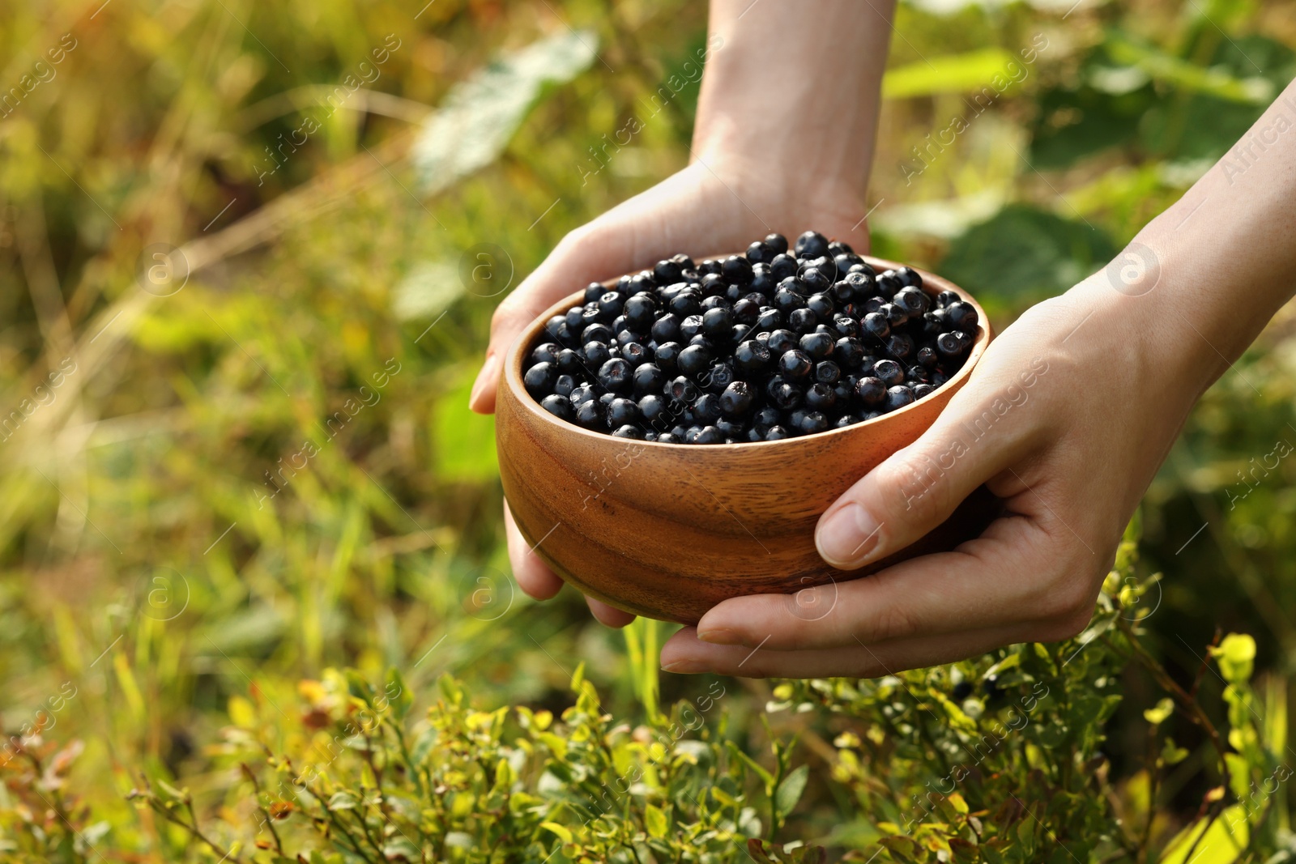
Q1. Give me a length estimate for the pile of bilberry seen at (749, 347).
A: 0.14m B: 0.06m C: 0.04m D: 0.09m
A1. A

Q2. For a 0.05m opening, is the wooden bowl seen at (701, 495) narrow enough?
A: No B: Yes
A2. A

